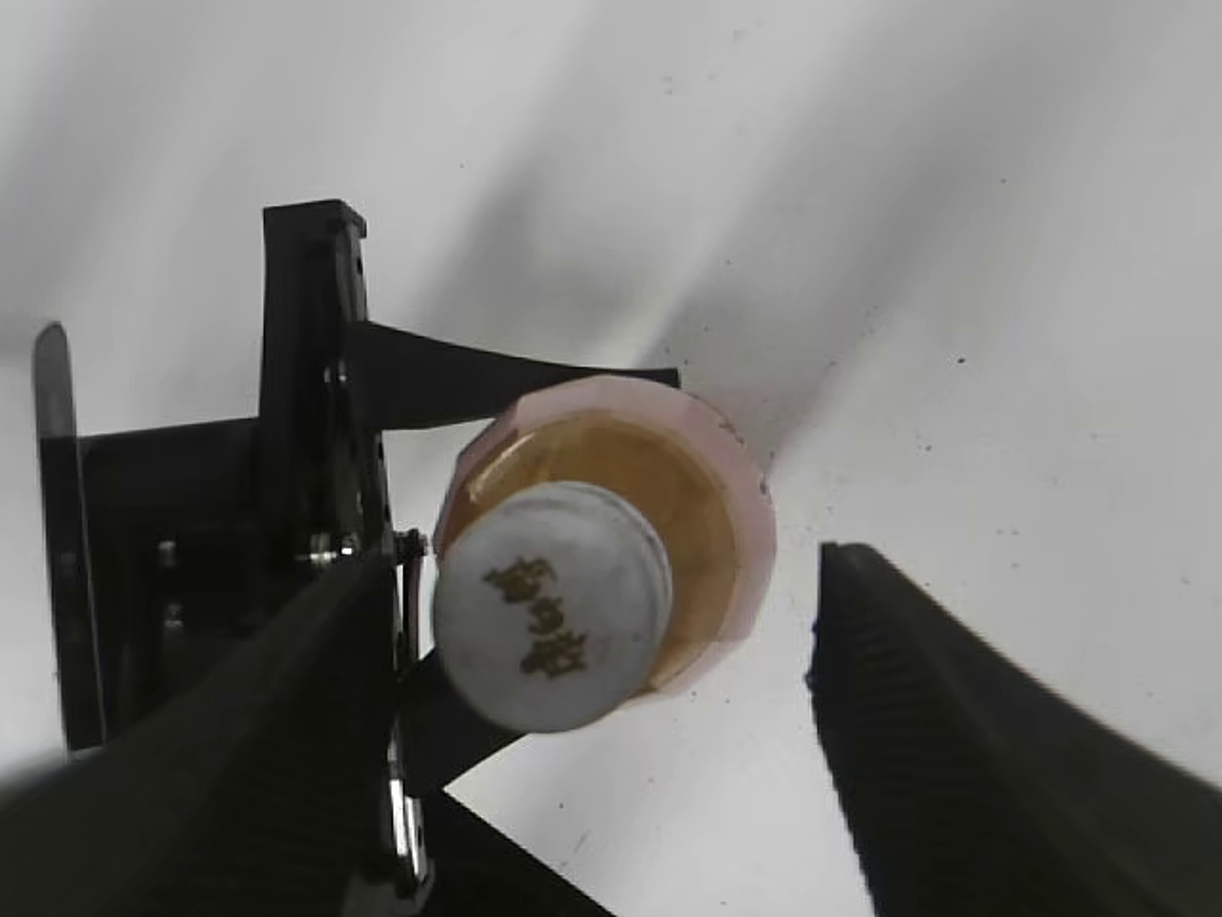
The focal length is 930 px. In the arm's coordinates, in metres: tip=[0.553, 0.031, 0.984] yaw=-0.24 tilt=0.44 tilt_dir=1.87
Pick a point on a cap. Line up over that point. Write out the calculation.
Cap: pixel (550, 633)
Where the gripper would land: (606, 620)
Gap right in the image ~ -0.004 m
Gap up in the image ~ 0.001 m
Image right, in the arm's axes = (cos(yaw), sin(yaw)) = (cos(-0.24), sin(-0.24)) = (0.971, -0.238)
Image up, in the arm's axes = (-sin(yaw), cos(yaw)) = (0.238, 0.971)
Move = gap right * image right + gap up * image up = -0.004 * (0.971, -0.238) + 0.001 * (0.238, 0.971) = (-0.004, 0.002) m
Target = tip + move = (0.553, 0.031) + (-0.004, 0.002) = (0.549, 0.033) m
Length of the move = sqrt((-0.004)**2 + 0.002**2) = 0.004 m
Lined up before the move (within 0.02 m)? 0.004 < 0.02, so yes
